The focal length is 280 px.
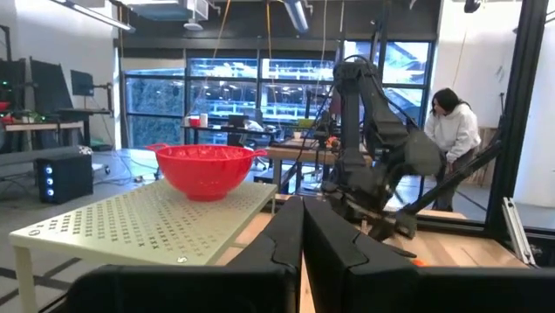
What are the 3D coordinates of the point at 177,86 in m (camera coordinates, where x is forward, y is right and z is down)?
(4.800, -1.695, -1.192)

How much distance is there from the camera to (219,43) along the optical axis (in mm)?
4596

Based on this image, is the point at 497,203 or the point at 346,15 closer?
the point at 497,203

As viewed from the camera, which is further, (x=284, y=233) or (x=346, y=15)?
(x=346, y=15)

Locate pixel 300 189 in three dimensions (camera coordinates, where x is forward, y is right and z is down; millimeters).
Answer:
(3156, 257, 365)

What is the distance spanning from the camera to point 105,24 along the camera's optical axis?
459.4cm

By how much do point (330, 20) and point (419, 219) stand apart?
13.912 feet

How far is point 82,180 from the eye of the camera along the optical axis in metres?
3.286

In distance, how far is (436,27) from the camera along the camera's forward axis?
4.085m

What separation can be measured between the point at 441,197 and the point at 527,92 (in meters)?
0.285

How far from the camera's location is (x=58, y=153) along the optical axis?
3.225 meters

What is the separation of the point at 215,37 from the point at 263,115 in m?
1.498

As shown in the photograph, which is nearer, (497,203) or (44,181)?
(497,203)

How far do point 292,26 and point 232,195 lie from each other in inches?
176.52

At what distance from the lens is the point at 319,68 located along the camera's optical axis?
14.311ft

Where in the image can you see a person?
[452, 121]

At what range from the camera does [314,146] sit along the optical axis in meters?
2.189

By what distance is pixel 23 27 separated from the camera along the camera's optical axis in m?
3.626
